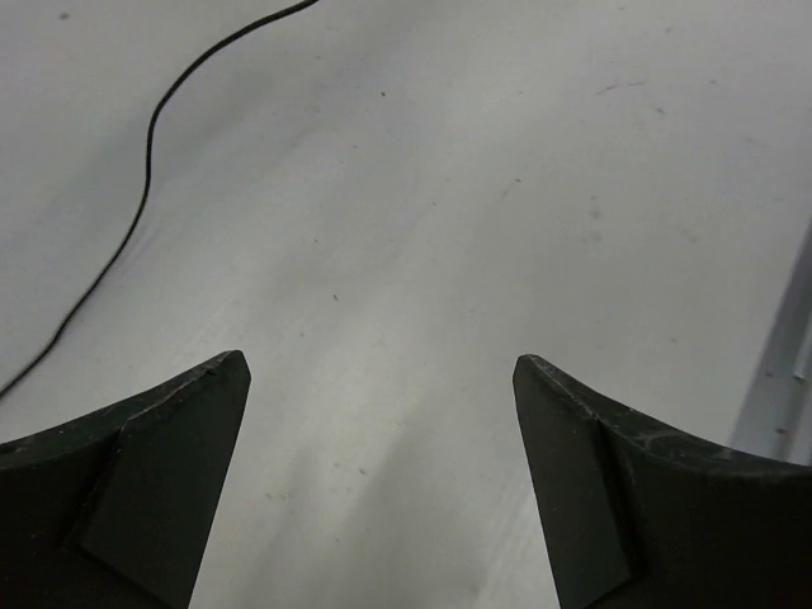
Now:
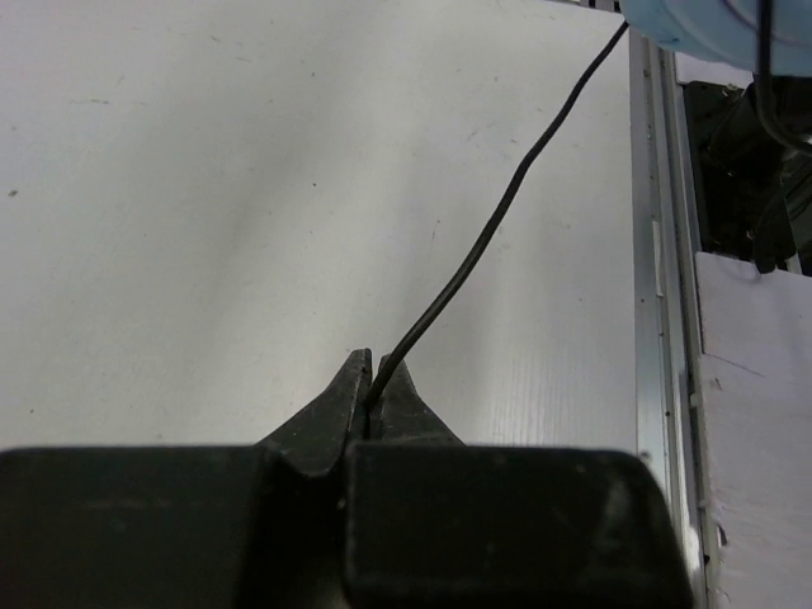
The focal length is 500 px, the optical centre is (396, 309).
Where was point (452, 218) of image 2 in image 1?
[537, 182]
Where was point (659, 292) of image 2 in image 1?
[798, 374]
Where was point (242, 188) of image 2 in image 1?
[299, 75]
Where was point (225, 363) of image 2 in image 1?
[188, 263]
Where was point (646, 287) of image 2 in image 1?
[781, 358]
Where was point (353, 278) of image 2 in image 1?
[380, 215]
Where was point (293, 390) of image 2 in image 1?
[250, 322]
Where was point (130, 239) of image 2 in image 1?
[153, 95]
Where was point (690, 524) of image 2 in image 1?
out of view
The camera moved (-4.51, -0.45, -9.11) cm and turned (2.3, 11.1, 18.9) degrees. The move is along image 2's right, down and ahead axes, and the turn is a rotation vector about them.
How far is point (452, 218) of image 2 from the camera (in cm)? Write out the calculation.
In image 1: (537, 182)
Lens distortion: small
Corrected for the turn = (537, 182) rotated by (-2.3, -11.1, -18.9) degrees = (394, 184)
Disparity in x = 394 - 452 = -58 px
Pixels from centre = 394 - 396 = -2 px
Depth = (focal length * move right - pixels from centre * move ahead) / disparity = (500 * (-4.51) - (-2) * (-9.11)) / (-58) = (-2255 - 18.22) / (-58) = -2273.22 / (-58) = 39.2 cm
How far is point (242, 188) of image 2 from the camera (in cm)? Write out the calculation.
In image 1: (299, 75)
Lens distortion: small
Corrected for the turn = (299, 75) rotated by (-2.3, -11.1, -18.9) degrees = (124, 145)
Disparity in x = 124 - 242 = -118 px
Pixels from centre = 124 - 396 = -272 px
Depth = (focal length * move right - pixels from centre * move ahead) / disparity = (500 * (-4.51) - (-272) * (-9.11)) / (-118) = (-2255 - 2477.92) / (-118) = -4732.92 / (-118) = 40.1 cm
